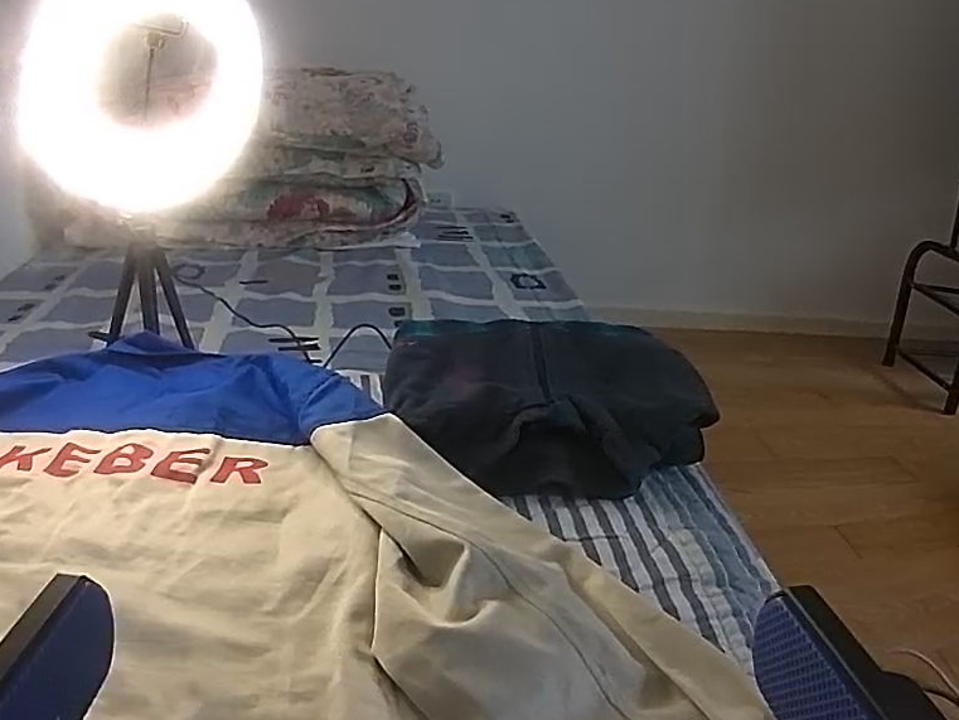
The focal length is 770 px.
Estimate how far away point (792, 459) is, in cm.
132.1
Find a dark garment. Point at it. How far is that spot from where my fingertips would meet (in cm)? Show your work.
Where the fingertips would meet: pixel (432, 545), depth ~ 12.9 cm
Dark garment: pixel (579, 409), depth ~ 62.1 cm
Forward = object depth - fingertip depth = 62.1 - 12.9 = 49.2 cm
Right of the fingertips ~ 12.4 cm
Down from the fingertips ~ 2.6 cm
Distance = sqrt(forward**2 + right**2 + down**2) = sqrt(49.2**2 + 12.4**2 + 2.6**2) = 50.8 cm
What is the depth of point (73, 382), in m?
0.699
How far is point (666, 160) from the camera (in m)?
1.740
